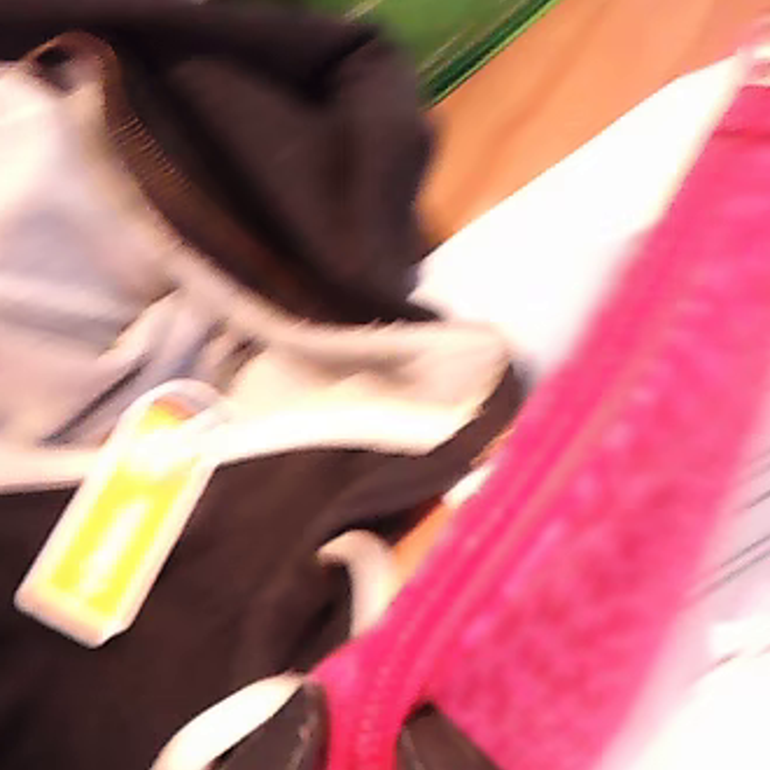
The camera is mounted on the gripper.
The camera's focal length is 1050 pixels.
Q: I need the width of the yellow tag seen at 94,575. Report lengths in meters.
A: 0.040 meters
